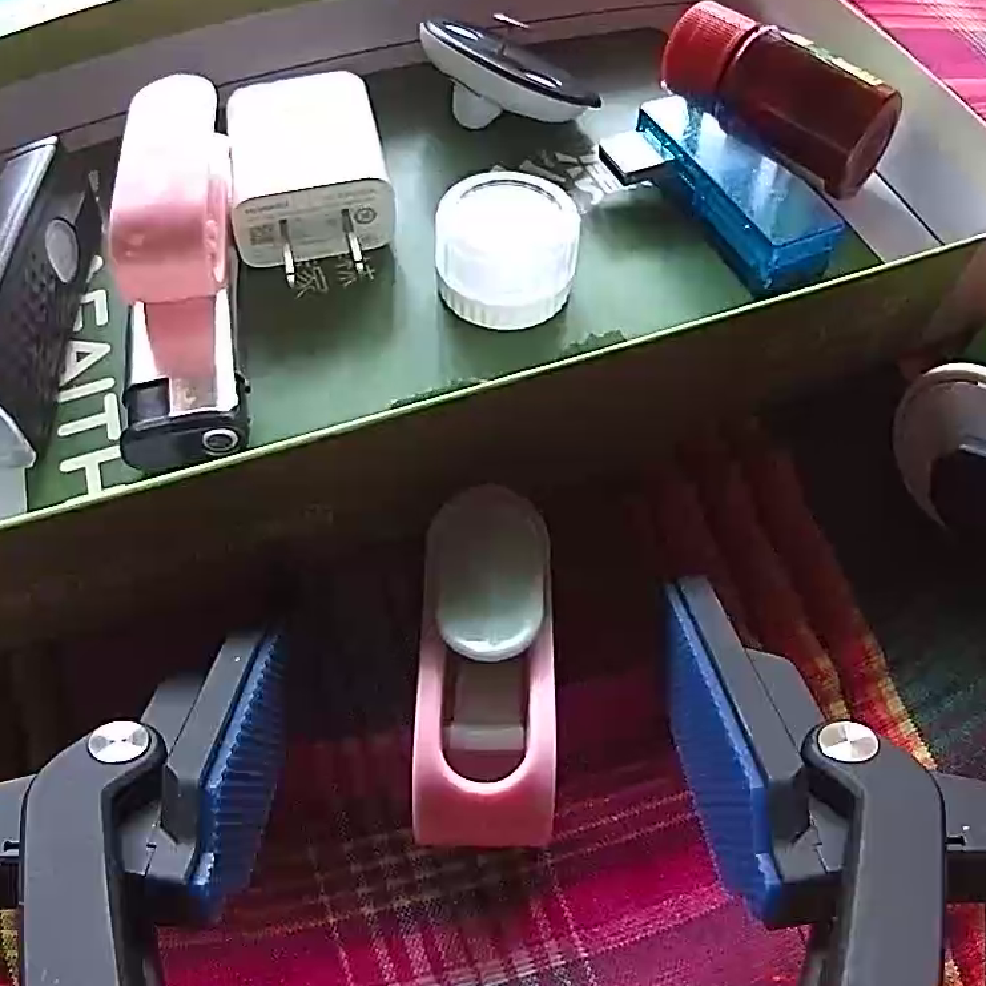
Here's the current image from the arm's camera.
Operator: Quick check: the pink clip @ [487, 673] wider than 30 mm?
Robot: No
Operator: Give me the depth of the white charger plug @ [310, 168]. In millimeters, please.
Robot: About 158 mm
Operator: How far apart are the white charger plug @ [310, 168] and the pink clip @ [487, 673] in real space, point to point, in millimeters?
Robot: About 103 mm
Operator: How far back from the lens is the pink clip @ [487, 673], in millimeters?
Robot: About 103 mm
